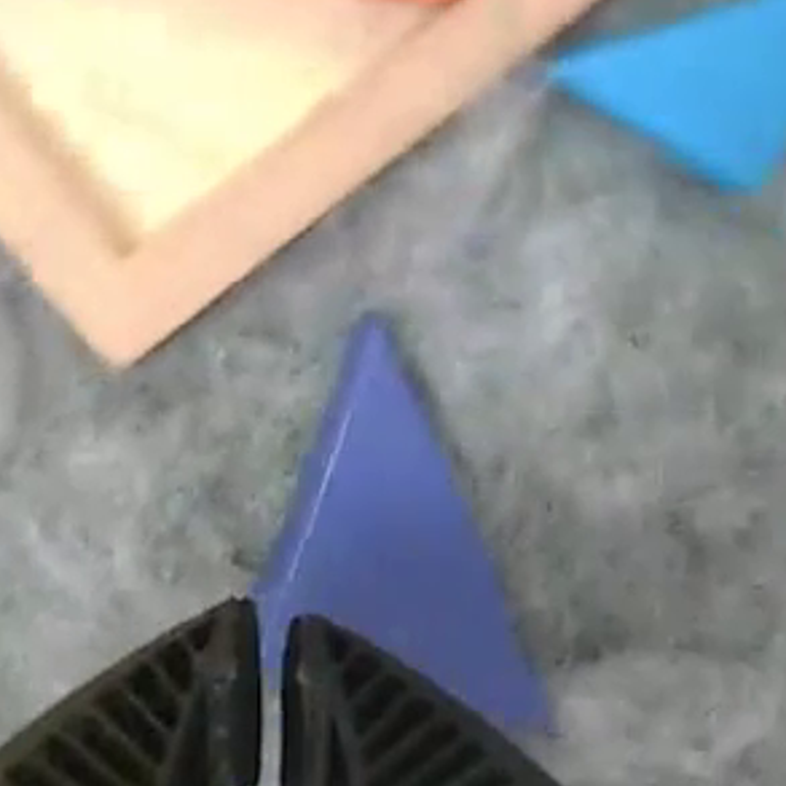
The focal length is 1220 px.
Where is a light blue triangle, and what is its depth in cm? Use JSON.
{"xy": [736, 65], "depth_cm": 15.3}
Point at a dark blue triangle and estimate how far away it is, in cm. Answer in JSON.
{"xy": [401, 548], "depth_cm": 16.0}
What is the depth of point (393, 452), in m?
0.16
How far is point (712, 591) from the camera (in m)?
0.18
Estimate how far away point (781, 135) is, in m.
0.16
